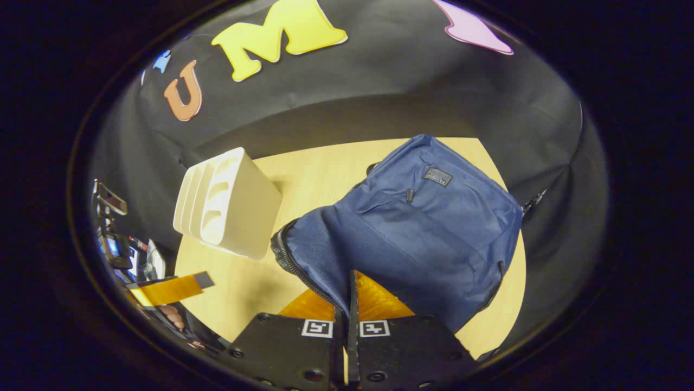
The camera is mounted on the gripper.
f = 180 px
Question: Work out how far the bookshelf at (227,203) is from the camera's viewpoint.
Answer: 27.0 centimetres.

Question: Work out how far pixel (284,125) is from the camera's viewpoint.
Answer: 43.7 centimetres.

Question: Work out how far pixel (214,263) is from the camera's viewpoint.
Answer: 40.4 centimetres.

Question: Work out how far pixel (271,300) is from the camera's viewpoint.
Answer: 30.7 centimetres.

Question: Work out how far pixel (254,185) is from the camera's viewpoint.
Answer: 34.3 centimetres.

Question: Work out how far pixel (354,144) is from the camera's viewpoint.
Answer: 47.3 centimetres.

